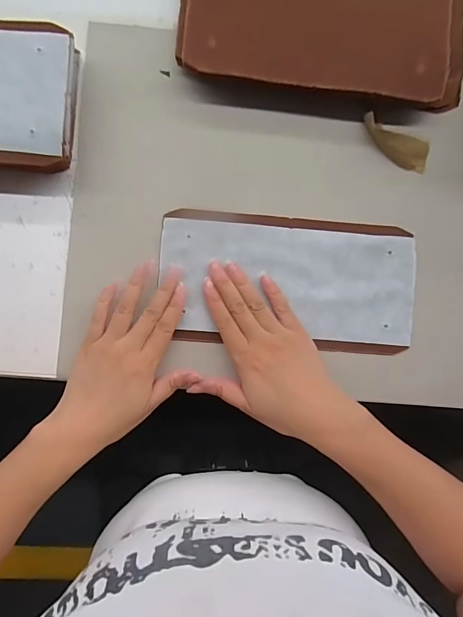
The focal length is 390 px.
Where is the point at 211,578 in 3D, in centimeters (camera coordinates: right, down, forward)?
(-1.3, 15.8, 22.8)

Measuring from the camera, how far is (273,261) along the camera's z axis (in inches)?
15.39

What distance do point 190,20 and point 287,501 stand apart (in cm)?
47.3

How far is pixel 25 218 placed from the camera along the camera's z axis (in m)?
0.371

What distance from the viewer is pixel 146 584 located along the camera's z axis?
22.3 cm

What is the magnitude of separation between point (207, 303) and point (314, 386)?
0.403 feet

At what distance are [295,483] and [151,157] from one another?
368 mm

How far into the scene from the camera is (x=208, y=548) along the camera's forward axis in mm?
244

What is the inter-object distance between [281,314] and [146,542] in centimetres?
21.9

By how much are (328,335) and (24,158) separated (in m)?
0.334

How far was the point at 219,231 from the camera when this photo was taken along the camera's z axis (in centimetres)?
38.2

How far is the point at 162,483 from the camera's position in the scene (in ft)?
1.303

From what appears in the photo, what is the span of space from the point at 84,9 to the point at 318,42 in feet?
0.821

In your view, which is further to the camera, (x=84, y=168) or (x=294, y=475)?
(x=294, y=475)

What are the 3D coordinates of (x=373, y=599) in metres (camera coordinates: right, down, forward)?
(0.080, 0.166, 0.229)

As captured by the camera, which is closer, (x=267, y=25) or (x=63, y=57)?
(x=63, y=57)

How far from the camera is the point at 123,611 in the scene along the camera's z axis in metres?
0.212

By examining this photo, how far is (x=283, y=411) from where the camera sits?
1.138ft

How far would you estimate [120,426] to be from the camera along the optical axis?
33.5 cm

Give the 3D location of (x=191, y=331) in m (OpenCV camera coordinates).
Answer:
(-0.040, 0.022, 0.375)
